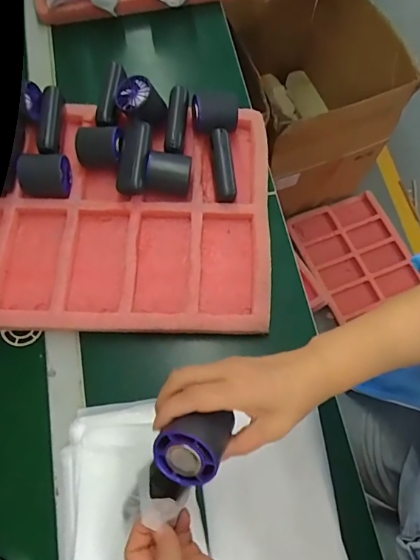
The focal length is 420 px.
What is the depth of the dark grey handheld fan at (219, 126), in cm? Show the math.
Edge pixels: (217, 91), (217, 201)
True size ~ 14.8 cm
Size in the image = 201 - 91 = 110 px
Distance from the camera = focal length * true size / size in the image = 420 * 14.8 / 110 = 56.5 cm
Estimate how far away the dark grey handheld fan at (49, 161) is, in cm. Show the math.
Edge pixels: (49, 86), (48, 198)
True size ~ 15.3 cm
Size in the image = sqrt((49 - 48)**2 + (198 - 86)**2) = 112 px
Distance from the camera = focal length * true size / size in the image = 420 * 15.3 / 112 = 57.4 cm
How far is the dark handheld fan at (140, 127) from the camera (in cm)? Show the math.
Edge pixels: (139, 75), (139, 193)
True size ~ 15.9 cm
Size in the image = 193 - 75 = 118 px
Distance from the camera = focal length * true size / size in the image = 420 * 15.9 / 118 = 56.6 cm
